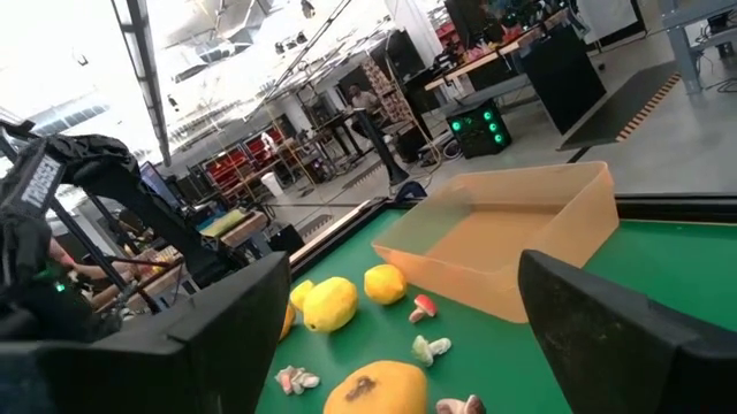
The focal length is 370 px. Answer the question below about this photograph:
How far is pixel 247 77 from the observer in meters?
4.944

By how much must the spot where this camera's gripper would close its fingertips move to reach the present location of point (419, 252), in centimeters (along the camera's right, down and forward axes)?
(6.6, 5.2, 45.3)

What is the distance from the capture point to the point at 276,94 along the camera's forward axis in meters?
5.054

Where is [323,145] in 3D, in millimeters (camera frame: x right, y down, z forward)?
(-627, -829, 5242)

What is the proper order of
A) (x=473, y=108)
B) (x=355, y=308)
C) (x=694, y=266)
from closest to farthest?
(x=694, y=266) → (x=355, y=308) → (x=473, y=108)

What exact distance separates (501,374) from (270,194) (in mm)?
5097

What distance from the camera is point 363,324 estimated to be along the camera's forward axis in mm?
485

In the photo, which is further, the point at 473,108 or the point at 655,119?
the point at 473,108

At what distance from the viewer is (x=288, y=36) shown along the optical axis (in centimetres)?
494.6

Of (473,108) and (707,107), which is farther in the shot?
(473,108)

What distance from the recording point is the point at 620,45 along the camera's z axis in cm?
417.9

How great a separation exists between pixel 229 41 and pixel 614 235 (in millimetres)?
5308

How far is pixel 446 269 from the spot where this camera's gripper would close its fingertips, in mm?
287

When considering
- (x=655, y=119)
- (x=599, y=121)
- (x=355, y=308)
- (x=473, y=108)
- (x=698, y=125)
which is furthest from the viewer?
(x=473, y=108)

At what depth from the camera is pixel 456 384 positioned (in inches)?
12.63

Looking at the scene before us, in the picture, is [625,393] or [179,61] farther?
[179,61]

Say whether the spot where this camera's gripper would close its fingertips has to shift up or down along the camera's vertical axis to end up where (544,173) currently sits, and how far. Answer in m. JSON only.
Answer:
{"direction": "up", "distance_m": 0.057}

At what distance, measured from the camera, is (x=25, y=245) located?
342 millimetres

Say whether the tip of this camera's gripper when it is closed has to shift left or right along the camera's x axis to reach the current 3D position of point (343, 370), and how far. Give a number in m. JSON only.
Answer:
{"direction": "left", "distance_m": 0.038}

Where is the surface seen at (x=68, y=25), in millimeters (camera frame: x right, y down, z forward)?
(-2723, -1630, 3407)

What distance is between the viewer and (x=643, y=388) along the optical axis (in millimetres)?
63

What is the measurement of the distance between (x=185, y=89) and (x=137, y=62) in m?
1.412

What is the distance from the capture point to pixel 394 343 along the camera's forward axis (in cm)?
41.7

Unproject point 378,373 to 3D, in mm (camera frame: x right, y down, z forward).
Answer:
(8, 131, 294)

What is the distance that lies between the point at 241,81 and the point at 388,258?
16.533 ft

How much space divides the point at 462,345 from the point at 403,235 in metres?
0.219

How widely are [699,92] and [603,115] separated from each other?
58.8cm
